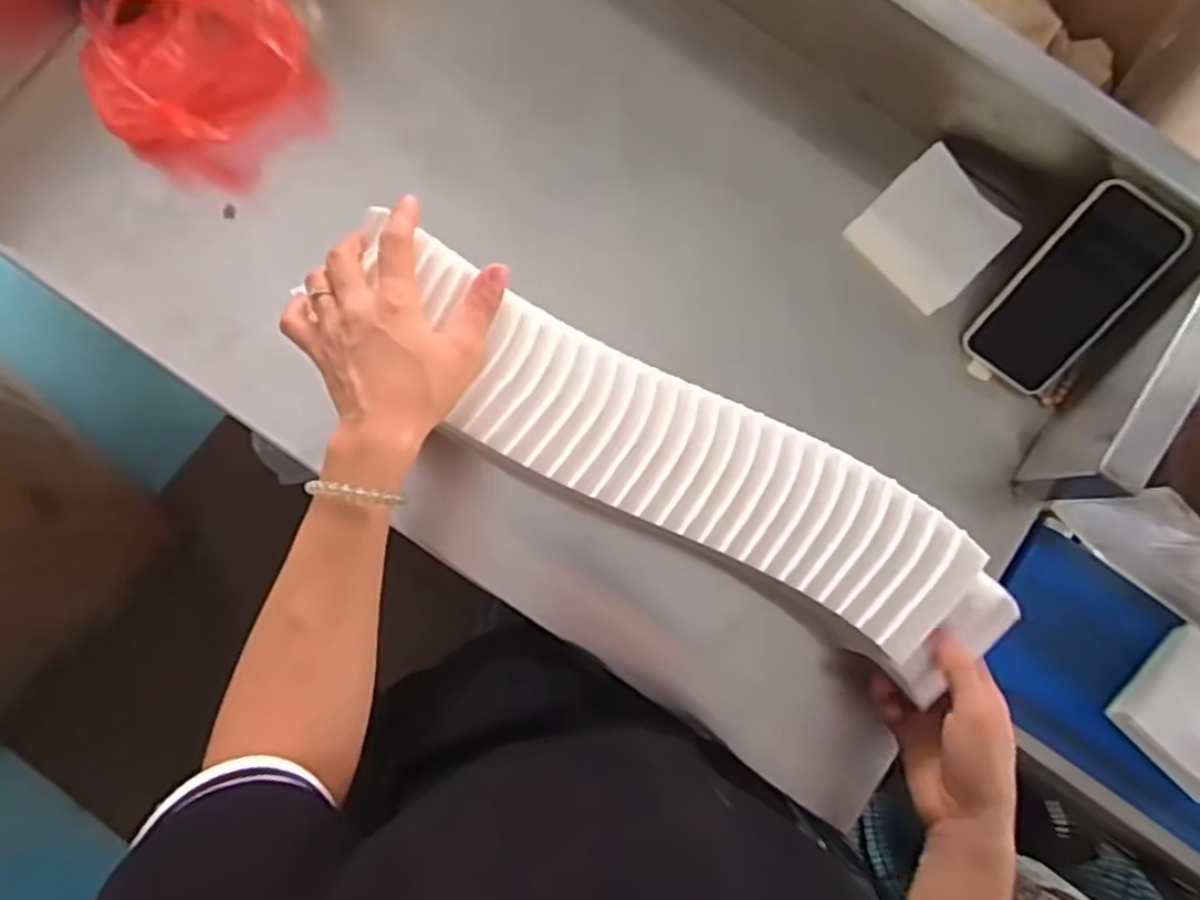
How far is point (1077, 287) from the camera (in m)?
0.56
